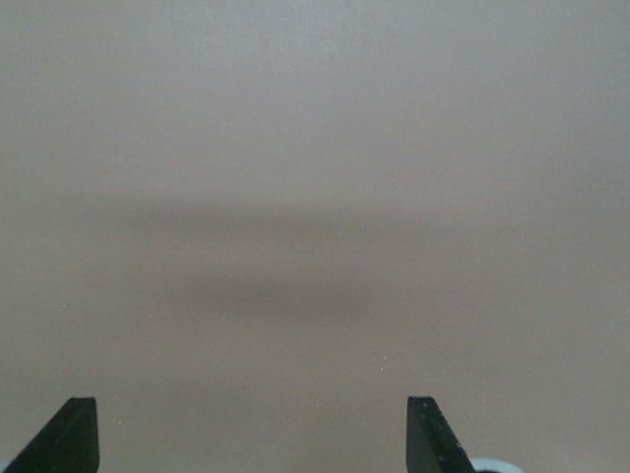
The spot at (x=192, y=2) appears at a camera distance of 0.538 meters.
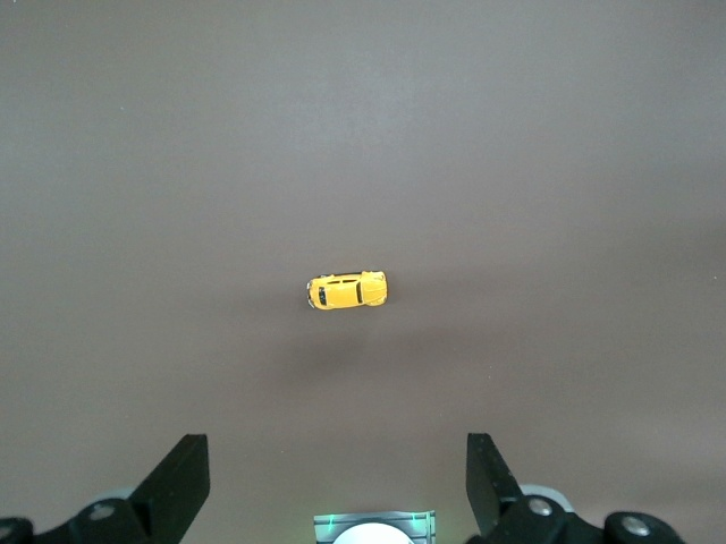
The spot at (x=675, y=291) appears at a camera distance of 0.623 meters.
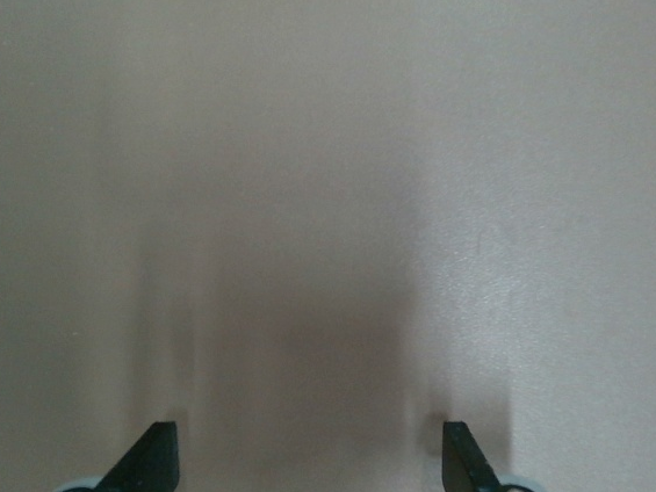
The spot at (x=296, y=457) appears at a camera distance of 0.157 meters.
